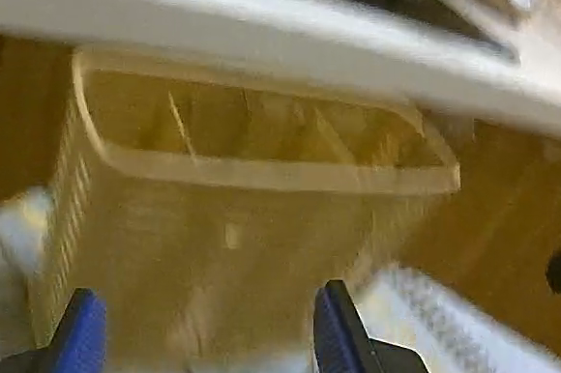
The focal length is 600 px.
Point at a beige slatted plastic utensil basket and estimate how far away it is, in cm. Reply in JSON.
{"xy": [212, 197], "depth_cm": 22.4}
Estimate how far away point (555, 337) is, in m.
1.019
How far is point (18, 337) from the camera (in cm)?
28.9
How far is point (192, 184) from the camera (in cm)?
21.6
